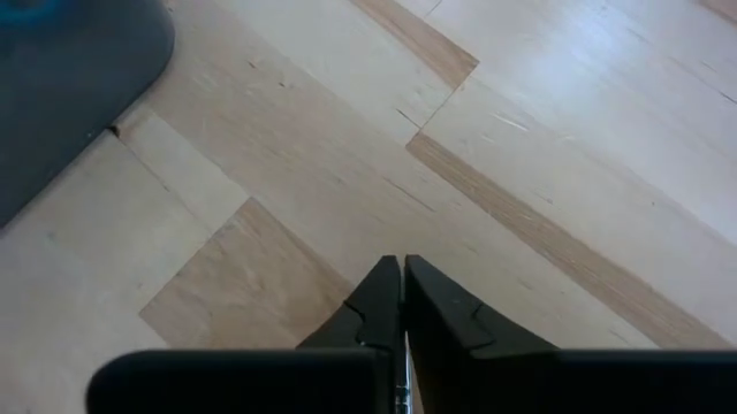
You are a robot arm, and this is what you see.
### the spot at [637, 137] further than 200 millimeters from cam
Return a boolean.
false

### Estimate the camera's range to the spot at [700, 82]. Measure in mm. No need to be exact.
112 millimeters

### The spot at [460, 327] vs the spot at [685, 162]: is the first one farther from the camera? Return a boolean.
false

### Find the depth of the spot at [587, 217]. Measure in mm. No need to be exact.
104 millimeters

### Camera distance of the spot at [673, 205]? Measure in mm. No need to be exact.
106 millimeters

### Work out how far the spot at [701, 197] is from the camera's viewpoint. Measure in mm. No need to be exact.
106 millimeters

